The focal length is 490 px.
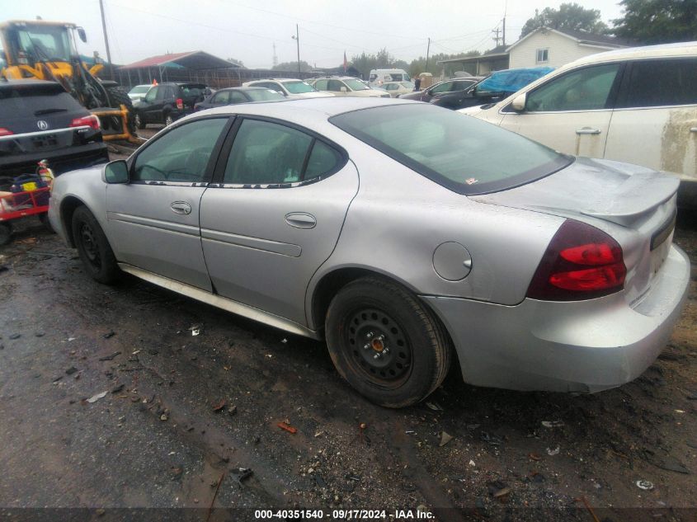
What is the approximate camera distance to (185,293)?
3.48 metres

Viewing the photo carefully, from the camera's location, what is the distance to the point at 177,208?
10.6 ft

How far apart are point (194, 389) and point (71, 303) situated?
6.28 feet

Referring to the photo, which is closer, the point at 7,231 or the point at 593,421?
the point at 593,421

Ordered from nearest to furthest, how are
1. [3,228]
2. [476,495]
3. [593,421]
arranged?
[476,495] → [593,421] → [3,228]

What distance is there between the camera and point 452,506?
1992 mm

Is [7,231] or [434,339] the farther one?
[7,231]

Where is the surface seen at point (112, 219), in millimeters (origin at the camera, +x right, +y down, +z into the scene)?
(-1845, -322, 3822)

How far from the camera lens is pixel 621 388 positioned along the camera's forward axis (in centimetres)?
262

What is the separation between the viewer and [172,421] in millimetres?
2570

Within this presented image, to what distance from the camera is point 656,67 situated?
4516 mm

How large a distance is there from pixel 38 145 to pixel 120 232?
360 centimetres

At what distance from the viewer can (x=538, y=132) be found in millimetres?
5242

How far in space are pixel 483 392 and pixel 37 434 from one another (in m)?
2.37

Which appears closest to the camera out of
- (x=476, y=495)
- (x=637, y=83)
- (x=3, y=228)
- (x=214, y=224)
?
(x=476, y=495)

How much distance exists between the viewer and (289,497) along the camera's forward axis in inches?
81.7

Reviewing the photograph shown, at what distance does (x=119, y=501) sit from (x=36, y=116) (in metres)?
6.14

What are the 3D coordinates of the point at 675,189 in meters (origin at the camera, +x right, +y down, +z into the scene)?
(1.67, -0.37, 2.49)

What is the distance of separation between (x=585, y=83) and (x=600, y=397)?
3.65 m

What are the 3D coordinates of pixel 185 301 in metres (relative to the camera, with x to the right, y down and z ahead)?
(-1.35, 0.33, 4.05)

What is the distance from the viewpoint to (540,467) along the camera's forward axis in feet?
7.11

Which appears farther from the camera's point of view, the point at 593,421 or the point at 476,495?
the point at 593,421

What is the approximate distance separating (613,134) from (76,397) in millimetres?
4941
